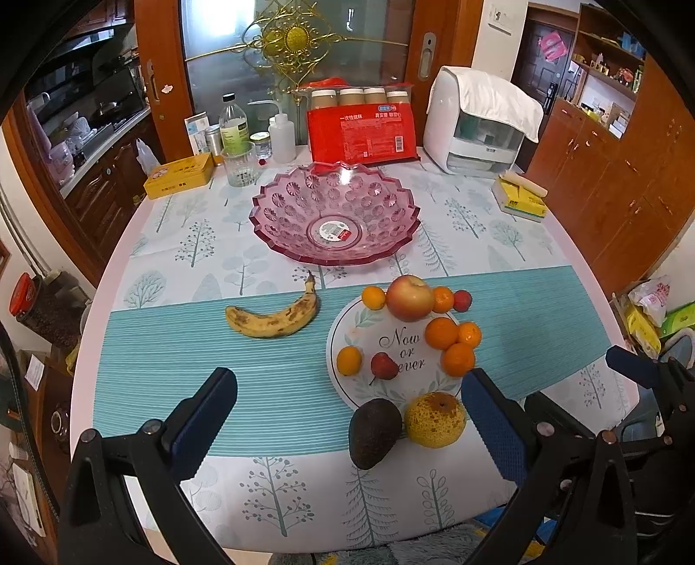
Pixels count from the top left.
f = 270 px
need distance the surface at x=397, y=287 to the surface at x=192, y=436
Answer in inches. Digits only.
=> 12.0
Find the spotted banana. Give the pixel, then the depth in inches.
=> x=273, y=325, 13.0 in
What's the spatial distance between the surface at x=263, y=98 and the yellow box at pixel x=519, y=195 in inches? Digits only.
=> 28.2
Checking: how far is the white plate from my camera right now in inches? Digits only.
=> 13.8
